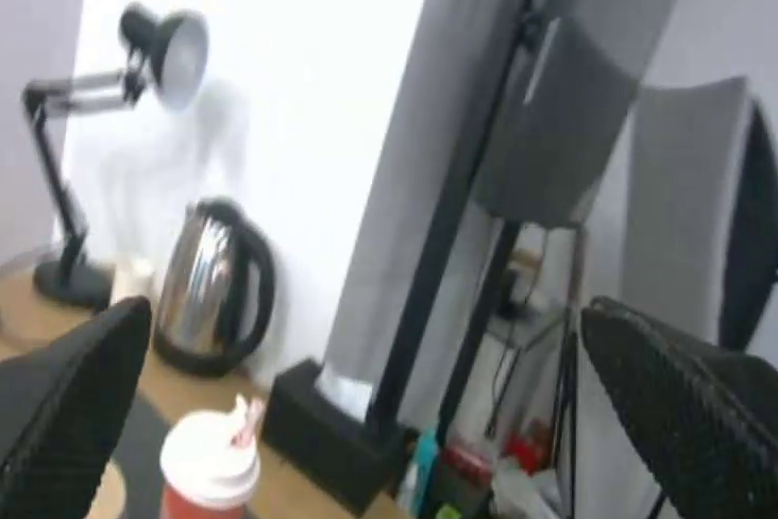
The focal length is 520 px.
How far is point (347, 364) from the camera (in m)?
1.017
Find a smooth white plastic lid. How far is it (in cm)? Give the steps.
Position in the image: (213, 472)
Edges: (165, 476), (255, 445)
Apparent size = √((255 − 165)² + (476 − 445)²) = 95 px
Actual size ≈ 8.2 cm
Distance = focal length × actual size ÷ apparent size = 520 × 8.2 ÷ 95 = 44.9 cm
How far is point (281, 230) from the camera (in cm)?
97.7
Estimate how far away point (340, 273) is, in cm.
91.3
